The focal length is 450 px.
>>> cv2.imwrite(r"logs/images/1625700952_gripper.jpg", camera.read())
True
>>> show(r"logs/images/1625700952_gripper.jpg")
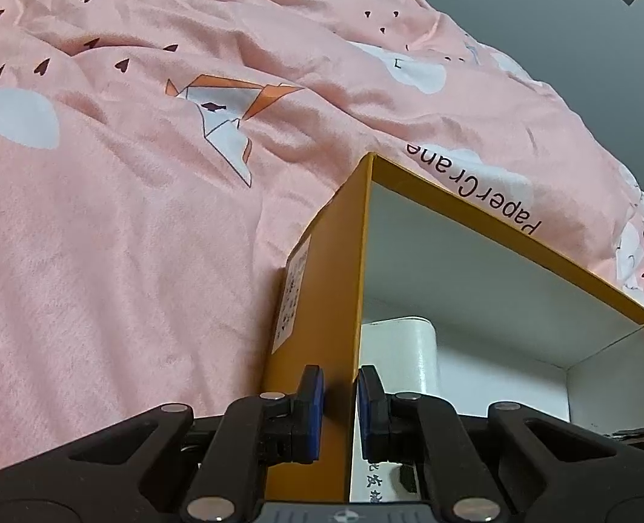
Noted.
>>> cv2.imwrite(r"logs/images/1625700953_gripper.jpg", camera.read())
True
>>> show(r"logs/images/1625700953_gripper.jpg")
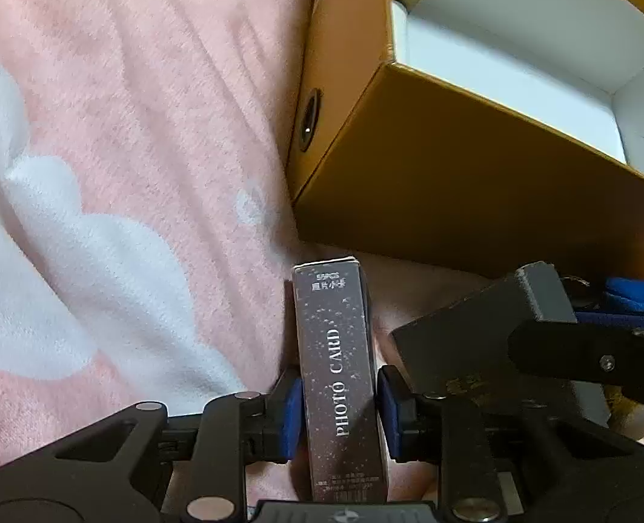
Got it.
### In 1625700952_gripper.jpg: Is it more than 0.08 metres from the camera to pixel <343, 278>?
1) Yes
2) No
1

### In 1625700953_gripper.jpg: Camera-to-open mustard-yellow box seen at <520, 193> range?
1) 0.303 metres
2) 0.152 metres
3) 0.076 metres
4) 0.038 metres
2

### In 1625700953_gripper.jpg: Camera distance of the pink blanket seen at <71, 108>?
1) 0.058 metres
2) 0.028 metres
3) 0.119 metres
3

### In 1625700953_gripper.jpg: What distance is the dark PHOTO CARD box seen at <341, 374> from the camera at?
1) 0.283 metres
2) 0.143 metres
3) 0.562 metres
2

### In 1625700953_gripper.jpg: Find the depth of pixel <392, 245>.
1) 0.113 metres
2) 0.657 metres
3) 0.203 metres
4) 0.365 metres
3

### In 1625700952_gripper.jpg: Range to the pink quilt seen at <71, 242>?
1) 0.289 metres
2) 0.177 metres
2

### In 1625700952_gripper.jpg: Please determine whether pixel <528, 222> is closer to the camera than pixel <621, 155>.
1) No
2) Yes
2

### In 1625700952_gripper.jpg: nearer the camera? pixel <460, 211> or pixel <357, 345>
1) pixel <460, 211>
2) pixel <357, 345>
2

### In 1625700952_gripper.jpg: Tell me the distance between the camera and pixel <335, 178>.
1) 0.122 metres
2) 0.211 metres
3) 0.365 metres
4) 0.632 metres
3

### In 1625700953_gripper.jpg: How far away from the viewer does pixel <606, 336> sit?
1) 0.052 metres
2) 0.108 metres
2

